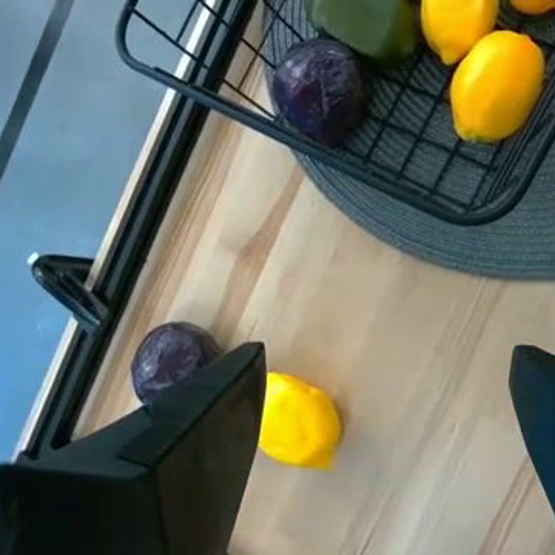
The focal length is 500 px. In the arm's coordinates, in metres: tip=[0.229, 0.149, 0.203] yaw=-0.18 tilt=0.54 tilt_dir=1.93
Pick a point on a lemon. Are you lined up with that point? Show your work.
Lemon: pixel (296, 420)
Spot straight below the gripper: (472, 347)
Gap right in the picture ≈ -0.103 m
Gap up in the picture ≈ -0.044 m
Picture right, in the arm's axes = (cos(yaw), sin(yaw)) = (cos(-0.18), sin(-0.18)) = (0.984, -0.179)
Picture up, in the arm's axes = (-sin(yaw), cos(yaw)) = (0.179, 0.984)
Move = gap right × picture right + gap up × picture up = -0.103 × (0.984, -0.179) + (-0.044) × (0.179, 0.984) = (-0.109, -0.025) m
New position = tip + move = (0.229, 0.149) + (-0.109, -0.025) = (0.120, 0.124) m
Distance to move = √((-0.109)² + (-0.025)²) = 0.112 m
Lined up (within 0.02 m)? 0.112 ≥ 0.02, so no
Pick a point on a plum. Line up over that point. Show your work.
Plum: pixel (173, 363)
Spot straight below the gripper: (472, 347)
Gap right in the picture ≈ -0.184 m
Gap up in the picture ≈ -0.010 m
Picture right, in the arm's axes = (cos(yaw), sin(yaw)) = (cos(-0.18), sin(-0.18)) = (0.984, -0.179)
Picture up, in the arm's axes = (-sin(yaw), cos(yaw)) = (0.179, 0.984)
Move = gap right × picture right + gap up × picture up = -0.184 × (0.984, -0.179) + (-0.010) × (0.179, 0.984) = (-0.183, 0.023) m
New position = tip + move = (0.229, 0.149) + (-0.183, 0.023) = (0.046, 0.172) m
Distance to move = √((-0.183)² + 0.023²) = 0.184 m
Lined up before the move (within 0.02 m)? 0.184 ≥ 0.02, so no
